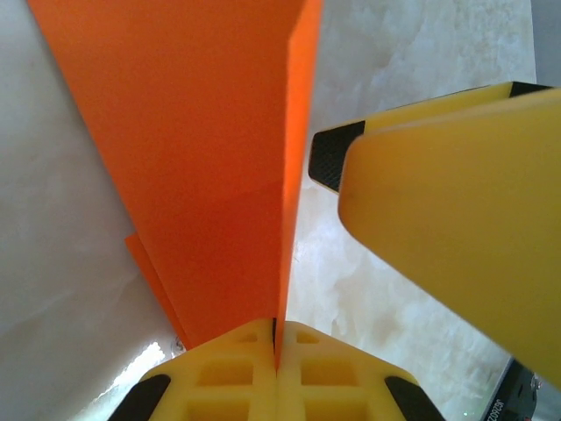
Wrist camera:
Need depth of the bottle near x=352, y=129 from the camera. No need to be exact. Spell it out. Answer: no bottle in this image
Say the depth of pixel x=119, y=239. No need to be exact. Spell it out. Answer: ten centimetres
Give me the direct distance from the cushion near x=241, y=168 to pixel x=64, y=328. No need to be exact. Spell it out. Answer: no cushion in view
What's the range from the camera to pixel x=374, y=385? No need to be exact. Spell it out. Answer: six centimetres
